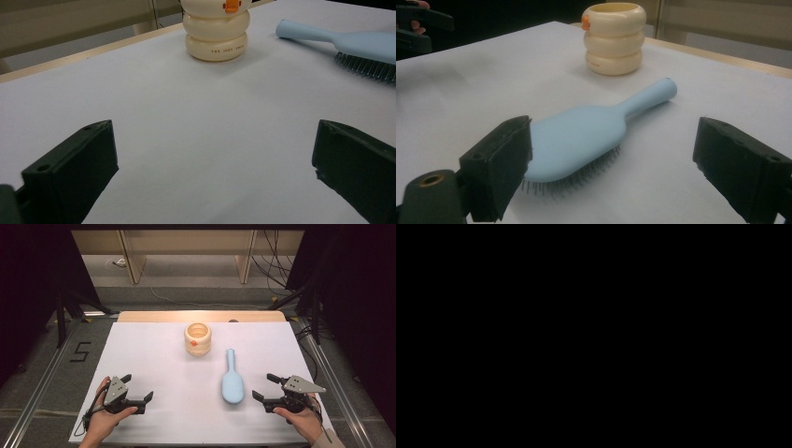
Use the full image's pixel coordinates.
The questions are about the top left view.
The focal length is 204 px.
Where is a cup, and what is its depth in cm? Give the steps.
Position in the image: (216, 30)
Opposite edges: (185, 30), (246, 30)
Size in the image = 246 − 185 = 61 px
True size ≈ 9.2 cm
Distance = focal length × true size ÷ size in the image = 204 × 9.2 ÷ 61 = 30.8 cm
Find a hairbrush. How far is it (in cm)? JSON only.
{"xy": [345, 46], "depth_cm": 28.2}
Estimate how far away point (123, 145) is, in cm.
20.8
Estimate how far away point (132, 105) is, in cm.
25.5
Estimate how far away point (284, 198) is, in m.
0.16
